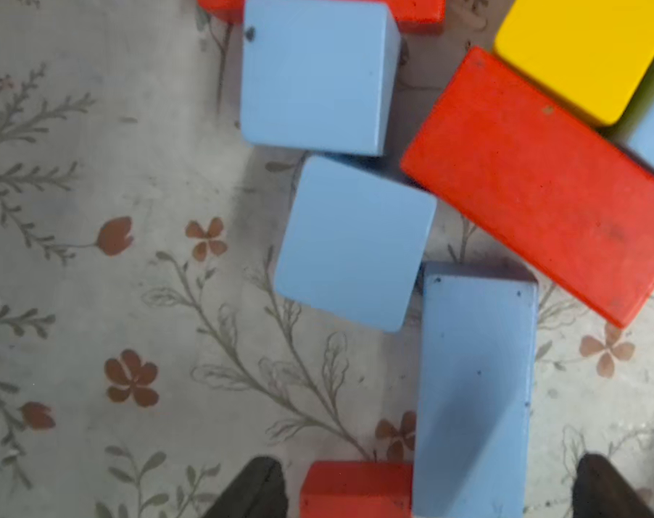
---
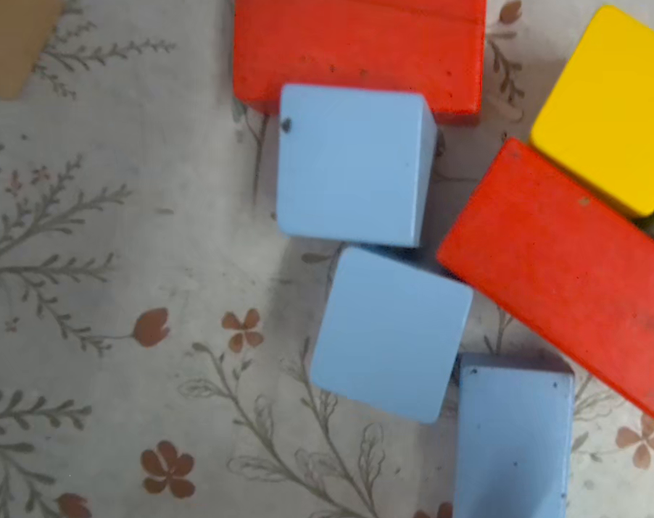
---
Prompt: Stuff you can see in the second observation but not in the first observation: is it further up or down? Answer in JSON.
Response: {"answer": "up"}

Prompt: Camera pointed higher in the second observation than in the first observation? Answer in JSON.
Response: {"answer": "yes"}

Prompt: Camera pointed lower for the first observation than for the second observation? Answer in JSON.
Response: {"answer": "yes"}

